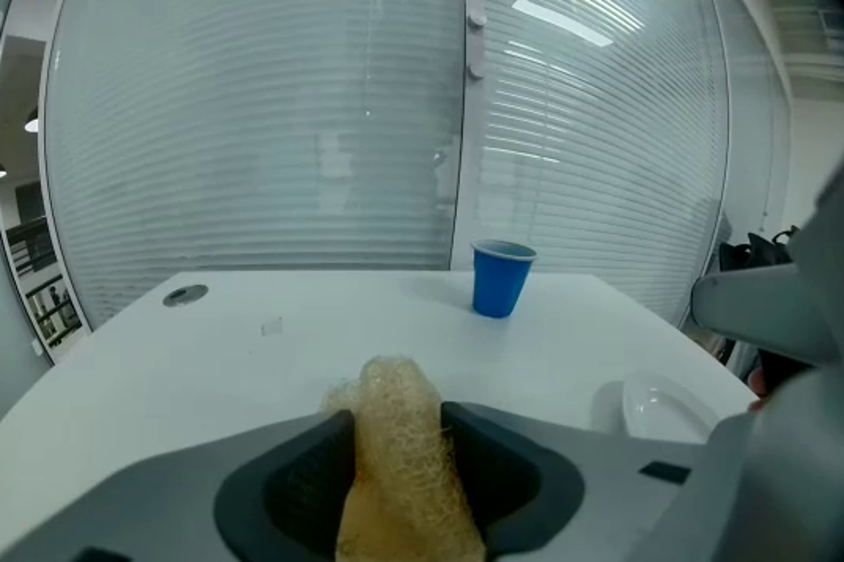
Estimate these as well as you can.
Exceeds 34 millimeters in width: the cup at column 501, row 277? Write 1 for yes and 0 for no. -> 1
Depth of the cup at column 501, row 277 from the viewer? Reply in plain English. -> In camera coordinates, the cup at column 501, row 277 has a depth of 228 millimeters.
